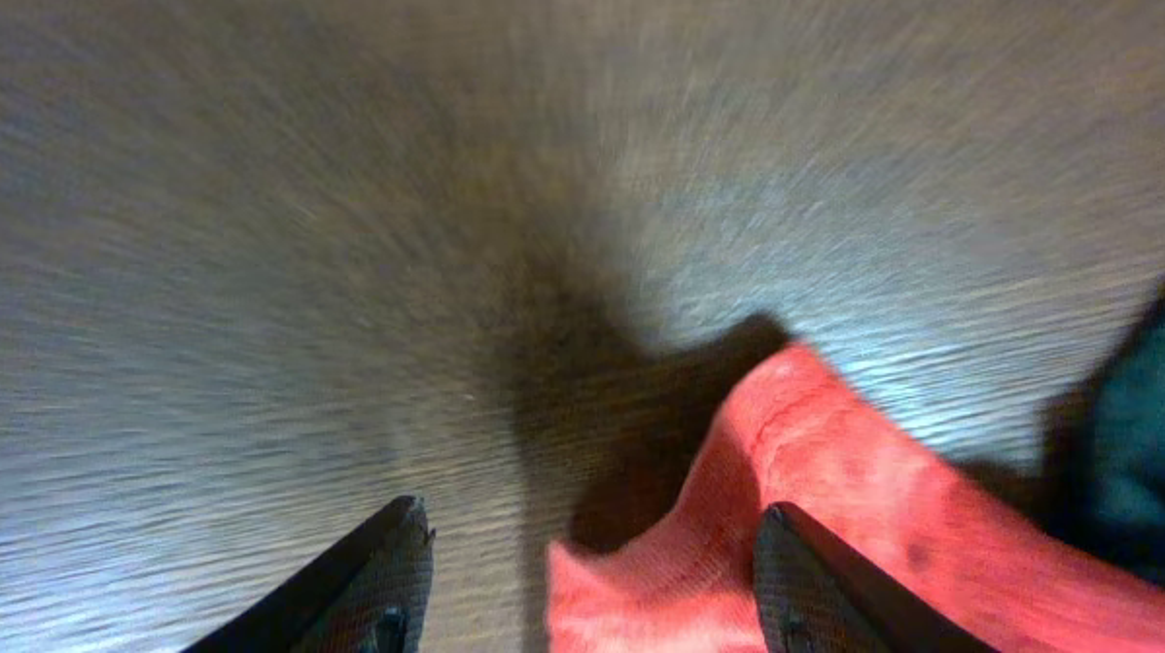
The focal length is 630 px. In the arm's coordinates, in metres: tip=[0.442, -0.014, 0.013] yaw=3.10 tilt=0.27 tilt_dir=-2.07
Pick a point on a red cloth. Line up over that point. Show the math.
Red cloth: at (802, 447)
Spot straight below the gripper: (575, 465)
Error right in the image ≈ 0.041 m
Error up in the image ≈ 0.004 m
Image right, in the arm's axes = (cos(yaw), sin(yaw)) = (cos(3.10), sin(3.10)) = (-0.999, 0.042)
Image up, in the arm's axes = (-sin(yaw), cos(yaw)) = (-0.042, -0.999)
Move = error right × image right + error up × image up = 0.041 × (-0.999, 0.042) + 0.004 × (-0.042, -0.999) = (-0.041, -0.002) m
New position = tip + move = (0.442, -0.014) + (-0.041, -0.002) = (0.401, -0.016) m
Length of the move = √((-0.041)² + (-0.002)²) = 0.041 m
Lined up already (within 0.02 m)? 0.041 ≥ 0.02, so no
